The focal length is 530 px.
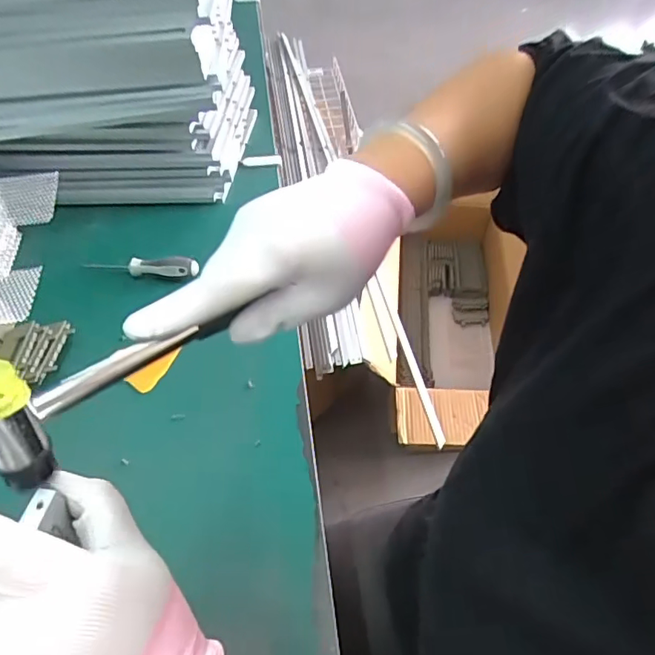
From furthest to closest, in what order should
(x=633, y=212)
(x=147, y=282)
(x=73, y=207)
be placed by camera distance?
(x=73, y=207) → (x=147, y=282) → (x=633, y=212)

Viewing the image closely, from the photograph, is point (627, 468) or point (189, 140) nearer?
point (627, 468)

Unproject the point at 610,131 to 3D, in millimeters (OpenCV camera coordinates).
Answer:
(156, -108, 290)

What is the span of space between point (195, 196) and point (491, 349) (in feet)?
2.74

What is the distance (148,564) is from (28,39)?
1.899 feet

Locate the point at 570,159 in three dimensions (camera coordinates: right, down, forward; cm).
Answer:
(14.5, -10.0, 31.5)

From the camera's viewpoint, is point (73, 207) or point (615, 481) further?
point (73, 207)

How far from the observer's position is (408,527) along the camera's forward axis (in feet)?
1.98

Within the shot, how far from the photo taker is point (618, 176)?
27.8 cm

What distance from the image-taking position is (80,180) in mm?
748

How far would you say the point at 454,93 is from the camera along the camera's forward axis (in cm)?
38.3

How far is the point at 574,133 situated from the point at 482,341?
1.04 metres

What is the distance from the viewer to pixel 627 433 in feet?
0.80

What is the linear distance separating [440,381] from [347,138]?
1.977ft

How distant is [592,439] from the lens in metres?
0.26

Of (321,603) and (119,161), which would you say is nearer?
(321,603)

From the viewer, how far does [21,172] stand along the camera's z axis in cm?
75.5

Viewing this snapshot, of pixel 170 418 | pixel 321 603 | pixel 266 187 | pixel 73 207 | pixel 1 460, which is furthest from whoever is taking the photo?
pixel 266 187

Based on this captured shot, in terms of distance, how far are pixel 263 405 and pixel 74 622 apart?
39.2 cm

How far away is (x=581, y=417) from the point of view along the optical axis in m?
0.27

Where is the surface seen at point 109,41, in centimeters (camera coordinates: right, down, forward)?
(-23.8, -31.1, 58.1)

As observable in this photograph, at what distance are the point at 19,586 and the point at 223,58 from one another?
2.406 feet

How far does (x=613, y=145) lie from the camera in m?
0.28
